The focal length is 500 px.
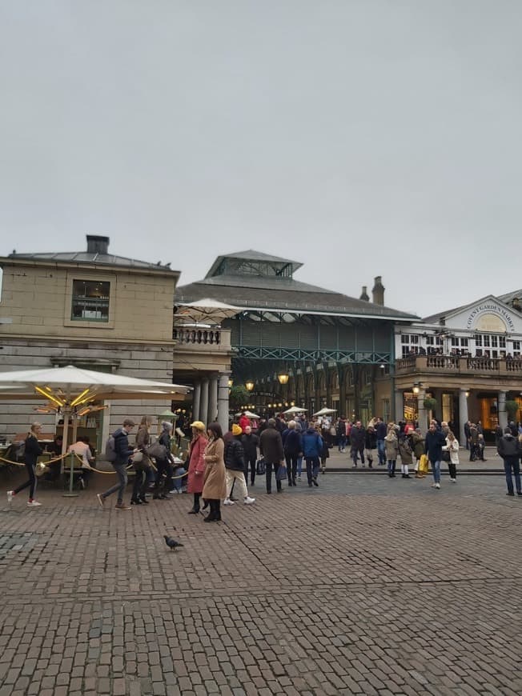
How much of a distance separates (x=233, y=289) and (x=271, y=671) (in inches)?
1354

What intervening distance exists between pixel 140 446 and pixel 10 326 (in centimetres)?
1075

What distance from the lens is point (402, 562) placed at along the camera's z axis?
6801 millimetres

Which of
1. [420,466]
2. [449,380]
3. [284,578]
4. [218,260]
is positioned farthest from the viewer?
[218,260]

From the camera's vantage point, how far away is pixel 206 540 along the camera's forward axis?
25.6ft

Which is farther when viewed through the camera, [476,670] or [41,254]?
[41,254]

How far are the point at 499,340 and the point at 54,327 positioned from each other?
109 feet

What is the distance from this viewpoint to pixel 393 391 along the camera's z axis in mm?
36469

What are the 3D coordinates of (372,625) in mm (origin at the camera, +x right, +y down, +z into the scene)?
(1067, 2650, 4805)

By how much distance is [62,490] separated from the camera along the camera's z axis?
12.5 meters

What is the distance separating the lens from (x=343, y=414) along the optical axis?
42.4 m

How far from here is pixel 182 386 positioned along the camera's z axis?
1380 cm

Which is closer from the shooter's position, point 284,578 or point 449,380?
point 284,578

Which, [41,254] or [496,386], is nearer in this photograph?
[41,254]

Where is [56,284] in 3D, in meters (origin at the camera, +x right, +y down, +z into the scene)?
(-7.93, -2.47, 19.48)

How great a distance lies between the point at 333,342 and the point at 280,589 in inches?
1216

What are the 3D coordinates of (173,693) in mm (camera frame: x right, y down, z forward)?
(-623, 2455, 3574)

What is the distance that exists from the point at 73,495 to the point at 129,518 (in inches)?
113

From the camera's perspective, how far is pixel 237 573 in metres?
6.25

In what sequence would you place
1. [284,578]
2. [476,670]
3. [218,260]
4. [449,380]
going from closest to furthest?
[476,670] → [284,578] → [449,380] → [218,260]

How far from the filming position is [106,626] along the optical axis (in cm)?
460

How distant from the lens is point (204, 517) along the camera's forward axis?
959 cm

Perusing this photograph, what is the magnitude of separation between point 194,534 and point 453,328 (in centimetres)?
3423
